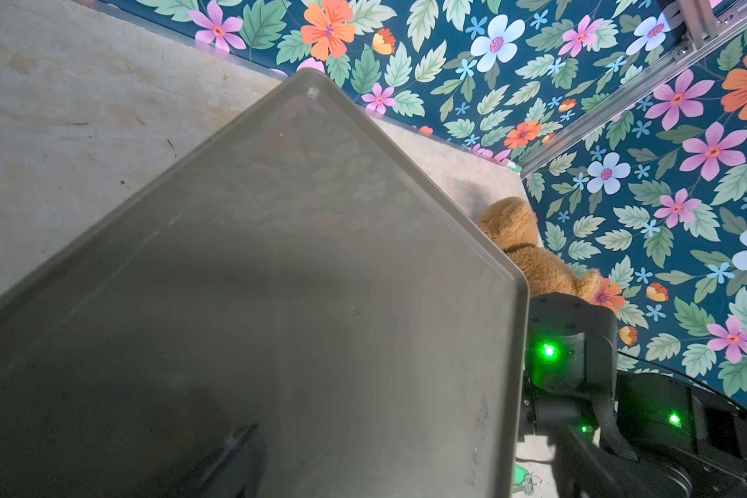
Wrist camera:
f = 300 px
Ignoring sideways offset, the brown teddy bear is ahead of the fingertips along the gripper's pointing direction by 16.3 in.
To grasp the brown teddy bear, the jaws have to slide right.
